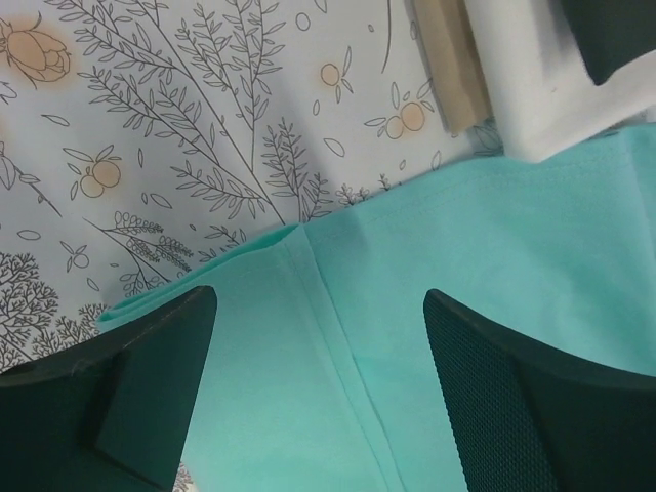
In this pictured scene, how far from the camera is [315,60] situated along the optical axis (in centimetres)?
16.3

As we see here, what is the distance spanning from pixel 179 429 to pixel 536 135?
0.550ft

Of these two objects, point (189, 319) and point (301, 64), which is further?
point (301, 64)

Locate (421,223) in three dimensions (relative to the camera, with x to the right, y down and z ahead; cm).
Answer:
(5.0, -1.3, 19.6)

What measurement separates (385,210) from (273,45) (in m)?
0.09

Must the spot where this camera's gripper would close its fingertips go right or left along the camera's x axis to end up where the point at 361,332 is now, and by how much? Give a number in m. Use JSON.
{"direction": "right", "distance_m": 0.022}

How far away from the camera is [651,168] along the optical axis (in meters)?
0.23

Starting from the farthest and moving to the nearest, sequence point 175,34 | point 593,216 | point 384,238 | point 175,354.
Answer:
1. point 593,216
2. point 384,238
3. point 175,34
4. point 175,354

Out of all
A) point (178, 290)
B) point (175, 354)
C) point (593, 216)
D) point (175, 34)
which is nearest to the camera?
point (175, 354)

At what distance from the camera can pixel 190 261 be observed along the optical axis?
0.17m

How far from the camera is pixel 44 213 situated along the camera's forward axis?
151mm

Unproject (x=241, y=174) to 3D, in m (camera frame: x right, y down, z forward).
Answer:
(-0.033, -0.031, 0.167)

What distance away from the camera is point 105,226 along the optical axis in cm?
15.8

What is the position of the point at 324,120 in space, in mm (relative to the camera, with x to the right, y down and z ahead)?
(2, -55, 170)

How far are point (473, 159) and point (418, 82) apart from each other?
4.6 cm

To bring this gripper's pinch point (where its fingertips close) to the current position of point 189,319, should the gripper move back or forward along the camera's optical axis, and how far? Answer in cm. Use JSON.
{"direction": "back", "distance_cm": 2.6}

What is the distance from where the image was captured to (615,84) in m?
0.15

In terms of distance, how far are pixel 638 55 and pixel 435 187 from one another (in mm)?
87

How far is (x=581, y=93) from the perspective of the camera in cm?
15.3

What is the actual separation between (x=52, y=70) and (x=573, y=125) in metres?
0.20

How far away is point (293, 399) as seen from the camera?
203mm

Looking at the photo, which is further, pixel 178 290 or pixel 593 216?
pixel 593 216

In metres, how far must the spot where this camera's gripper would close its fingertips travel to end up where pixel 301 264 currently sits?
0.04

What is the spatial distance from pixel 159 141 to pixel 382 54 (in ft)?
0.33

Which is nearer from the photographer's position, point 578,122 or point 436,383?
point 578,122

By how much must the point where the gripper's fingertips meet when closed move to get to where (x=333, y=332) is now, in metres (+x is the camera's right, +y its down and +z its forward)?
(0.008, 0.023, 0.050)

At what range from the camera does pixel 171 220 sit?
0.540 ft
